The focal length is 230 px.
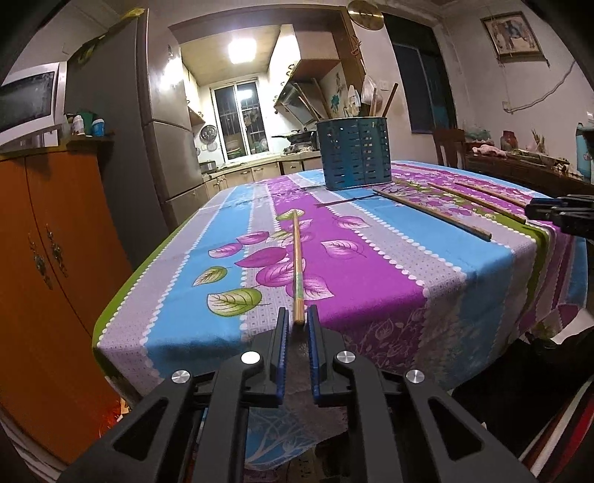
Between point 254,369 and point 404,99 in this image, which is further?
point 404,99

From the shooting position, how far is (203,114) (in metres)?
2.864

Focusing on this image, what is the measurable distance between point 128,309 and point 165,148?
2.927 ft

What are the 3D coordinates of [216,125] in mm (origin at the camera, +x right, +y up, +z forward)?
(-1285, 2041, 3093)

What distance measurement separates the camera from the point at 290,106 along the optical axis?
2585 mm

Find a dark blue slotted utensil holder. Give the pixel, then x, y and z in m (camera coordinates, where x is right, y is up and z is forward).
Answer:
(354, 152), at (0.111, 0.194, 0.401)

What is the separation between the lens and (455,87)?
148.9 cm

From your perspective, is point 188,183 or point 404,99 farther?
point 404,99

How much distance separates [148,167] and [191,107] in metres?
2.033

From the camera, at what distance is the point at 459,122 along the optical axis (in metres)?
1.674

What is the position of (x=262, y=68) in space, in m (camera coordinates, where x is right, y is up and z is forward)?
(-0.533, 2.864, 2.673)

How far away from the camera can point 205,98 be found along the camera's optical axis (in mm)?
2819

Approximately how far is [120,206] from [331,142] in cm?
91.9

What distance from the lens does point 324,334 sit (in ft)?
0.307

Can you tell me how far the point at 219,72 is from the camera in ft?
7.924

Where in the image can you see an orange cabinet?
(48,242)

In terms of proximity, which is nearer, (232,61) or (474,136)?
(474,136)

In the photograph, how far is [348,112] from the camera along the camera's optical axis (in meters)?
1.610

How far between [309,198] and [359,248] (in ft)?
0.749
